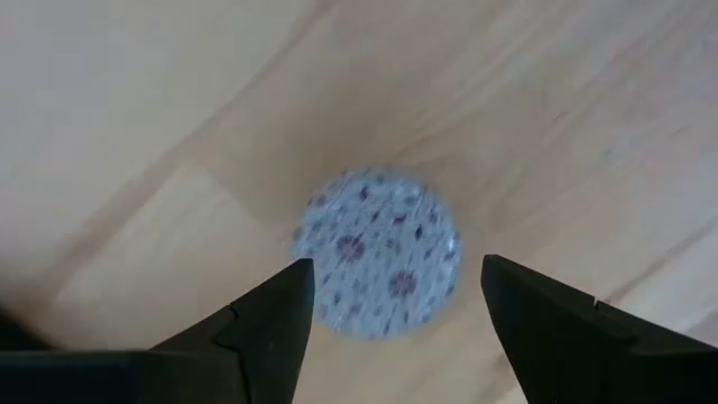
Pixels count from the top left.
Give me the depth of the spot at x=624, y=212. about 0.173 metres
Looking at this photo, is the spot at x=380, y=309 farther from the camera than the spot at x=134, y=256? no
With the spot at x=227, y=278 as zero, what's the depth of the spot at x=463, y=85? about -0.023 metres
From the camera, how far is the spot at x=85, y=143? about 0.151 metres
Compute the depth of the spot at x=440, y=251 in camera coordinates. about 0.132 metres
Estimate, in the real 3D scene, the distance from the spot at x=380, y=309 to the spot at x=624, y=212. about 0.129 metres
